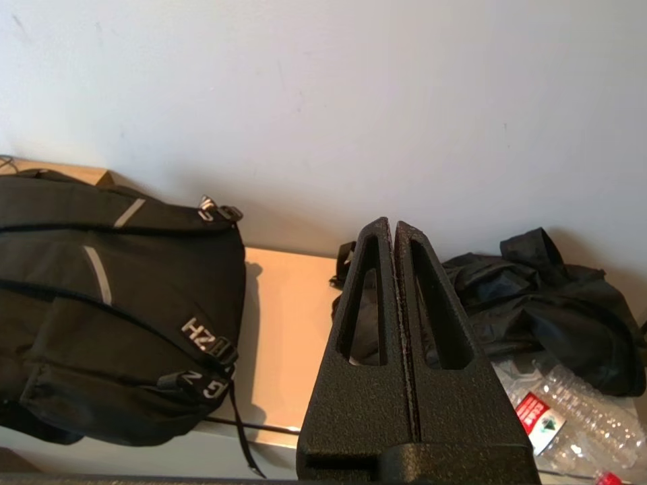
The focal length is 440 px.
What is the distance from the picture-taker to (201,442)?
2.023 ft

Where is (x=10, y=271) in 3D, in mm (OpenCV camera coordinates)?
(-322, 30, 473)

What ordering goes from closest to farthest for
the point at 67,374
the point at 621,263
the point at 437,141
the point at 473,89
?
the point at 67,374 < the point at 473,89 < the point at 437,141 < the point at 621,263

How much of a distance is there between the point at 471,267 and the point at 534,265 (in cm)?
9.3

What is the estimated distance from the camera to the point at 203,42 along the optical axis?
580 millimetres

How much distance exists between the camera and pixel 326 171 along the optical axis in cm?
69.0

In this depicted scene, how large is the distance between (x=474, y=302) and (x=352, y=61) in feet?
1.276

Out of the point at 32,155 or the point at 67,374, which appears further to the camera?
the point at 32,155

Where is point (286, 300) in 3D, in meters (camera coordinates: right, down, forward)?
(-0.062, 0.099, 0.749)

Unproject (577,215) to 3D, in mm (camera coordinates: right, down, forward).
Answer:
(399, -43, 656)

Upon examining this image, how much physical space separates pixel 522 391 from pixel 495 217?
0.880 ft

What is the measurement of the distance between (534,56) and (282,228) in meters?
0.477

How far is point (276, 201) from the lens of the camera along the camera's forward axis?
0.753 meters

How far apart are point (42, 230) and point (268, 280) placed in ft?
1.149

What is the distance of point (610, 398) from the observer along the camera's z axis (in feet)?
1.983

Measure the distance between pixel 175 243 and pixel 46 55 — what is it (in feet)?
1.073

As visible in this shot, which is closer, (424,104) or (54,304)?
(54,304)

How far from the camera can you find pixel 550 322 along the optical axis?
56.6cm

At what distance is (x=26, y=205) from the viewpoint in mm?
547

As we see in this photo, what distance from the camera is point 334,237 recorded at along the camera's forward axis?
2.584 ft

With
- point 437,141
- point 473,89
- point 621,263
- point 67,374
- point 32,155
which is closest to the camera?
point 67,374

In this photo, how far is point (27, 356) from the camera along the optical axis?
0.461 metres

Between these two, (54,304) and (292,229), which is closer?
(54,304)
